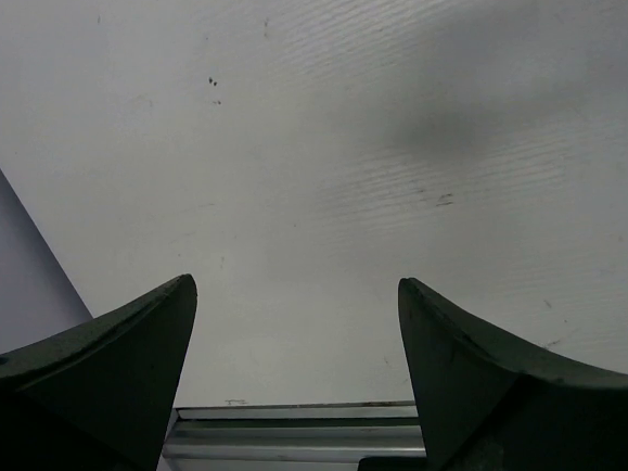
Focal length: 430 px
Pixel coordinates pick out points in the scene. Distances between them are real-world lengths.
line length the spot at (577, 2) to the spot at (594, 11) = 0.3 inches
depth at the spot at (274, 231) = 10.0 inches
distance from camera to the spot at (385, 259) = 9.5 inches
